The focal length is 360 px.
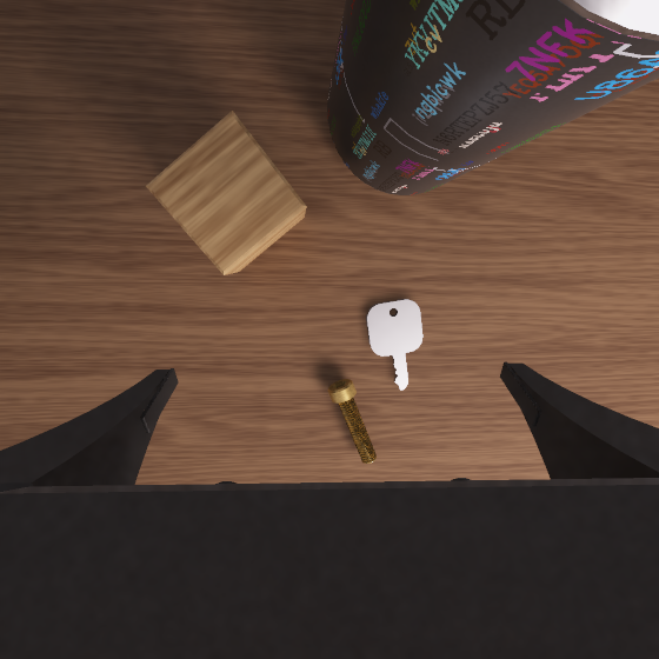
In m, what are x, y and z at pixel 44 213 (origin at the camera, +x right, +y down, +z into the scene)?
(-0.117, -0.048, 0.147)

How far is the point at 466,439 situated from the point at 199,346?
0.141 metres

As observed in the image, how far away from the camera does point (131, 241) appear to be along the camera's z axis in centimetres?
15.2

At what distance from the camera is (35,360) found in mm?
158

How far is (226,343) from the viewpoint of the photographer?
165 mm

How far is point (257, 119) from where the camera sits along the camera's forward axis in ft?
0.484

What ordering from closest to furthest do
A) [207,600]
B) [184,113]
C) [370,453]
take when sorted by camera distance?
[207,600] → [184,113] → [370,453]

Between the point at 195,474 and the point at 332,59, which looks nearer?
the point at 332,59

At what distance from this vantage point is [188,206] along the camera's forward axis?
11.7 centimetres

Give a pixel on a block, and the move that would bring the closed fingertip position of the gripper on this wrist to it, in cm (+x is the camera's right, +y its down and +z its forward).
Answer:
[228,195], offset (-3.6, -5.7, 0.6)

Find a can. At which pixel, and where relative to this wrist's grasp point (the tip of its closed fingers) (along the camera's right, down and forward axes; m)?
[476, 79], offset (0.022, -0.056, -0.050)

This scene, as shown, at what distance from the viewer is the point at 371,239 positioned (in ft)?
0.529

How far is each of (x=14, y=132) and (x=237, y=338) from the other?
0.386 feet

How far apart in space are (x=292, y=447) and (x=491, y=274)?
128mm

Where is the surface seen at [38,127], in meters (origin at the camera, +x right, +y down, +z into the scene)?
(-0.115, -0.080, 0.141)

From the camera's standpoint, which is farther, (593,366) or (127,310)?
(593,366)

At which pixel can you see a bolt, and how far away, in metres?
[352, 418], 0.167 metres

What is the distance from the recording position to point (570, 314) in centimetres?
17.7

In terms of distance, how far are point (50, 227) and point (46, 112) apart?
4.4 centimetres

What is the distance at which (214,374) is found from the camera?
16.7 cm

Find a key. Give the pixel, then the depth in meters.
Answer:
(395, 333), 0.168 meters
